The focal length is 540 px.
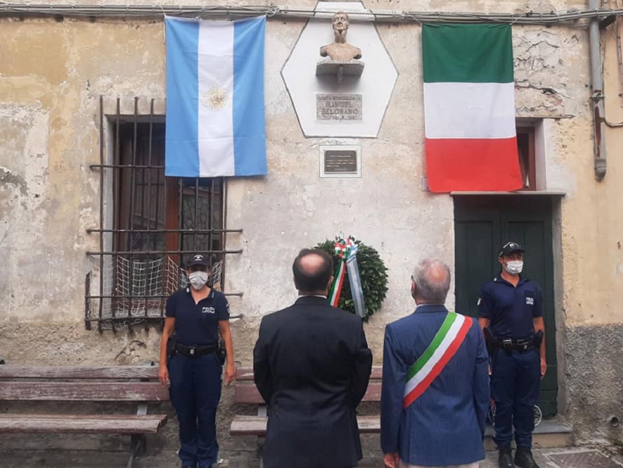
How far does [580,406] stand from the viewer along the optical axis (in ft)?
18.7

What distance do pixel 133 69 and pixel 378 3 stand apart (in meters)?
2.73

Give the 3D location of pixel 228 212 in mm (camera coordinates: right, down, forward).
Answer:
(-866, -228, 5613)

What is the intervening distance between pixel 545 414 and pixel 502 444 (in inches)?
48.2

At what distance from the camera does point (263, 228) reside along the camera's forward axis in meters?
5.61

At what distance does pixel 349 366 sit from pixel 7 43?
16.8 feet

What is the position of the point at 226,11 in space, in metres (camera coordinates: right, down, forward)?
(-0.90, -2.35, 5.67)

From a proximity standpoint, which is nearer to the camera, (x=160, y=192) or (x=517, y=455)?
(x=517, y=455)

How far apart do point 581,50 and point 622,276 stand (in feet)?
8.23

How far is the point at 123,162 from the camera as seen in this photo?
5.93m

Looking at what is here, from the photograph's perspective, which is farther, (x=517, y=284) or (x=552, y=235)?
(x=552, y=235)

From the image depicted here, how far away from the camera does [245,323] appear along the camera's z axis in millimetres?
5563

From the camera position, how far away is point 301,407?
2711 millimetres

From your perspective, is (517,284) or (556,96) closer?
(517,284)

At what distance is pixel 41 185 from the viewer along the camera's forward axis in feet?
18.1

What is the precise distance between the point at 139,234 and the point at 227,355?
187cm

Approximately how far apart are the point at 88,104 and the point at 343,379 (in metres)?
4.30

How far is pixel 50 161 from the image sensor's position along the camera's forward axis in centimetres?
554

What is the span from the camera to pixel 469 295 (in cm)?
589

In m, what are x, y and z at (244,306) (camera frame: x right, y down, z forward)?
(-0.69, 0.74, 5.57)

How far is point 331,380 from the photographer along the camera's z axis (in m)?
2.74
